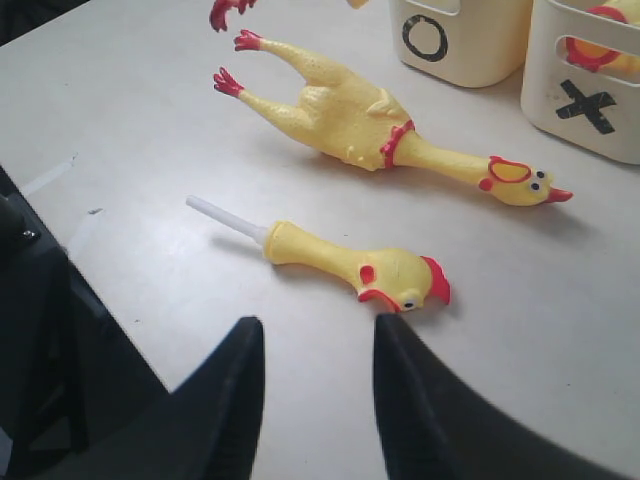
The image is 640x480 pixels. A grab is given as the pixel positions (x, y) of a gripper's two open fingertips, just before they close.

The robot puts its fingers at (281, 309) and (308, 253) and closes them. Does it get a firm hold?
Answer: No

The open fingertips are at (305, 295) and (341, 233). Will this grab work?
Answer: Yes

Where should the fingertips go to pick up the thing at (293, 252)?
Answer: [[304, 289], [331, 232]]

